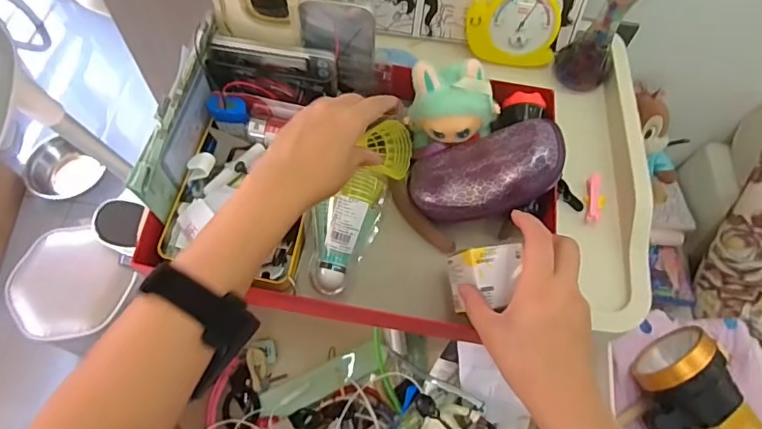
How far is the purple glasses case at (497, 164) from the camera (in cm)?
48.3
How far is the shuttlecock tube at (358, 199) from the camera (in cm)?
49.6
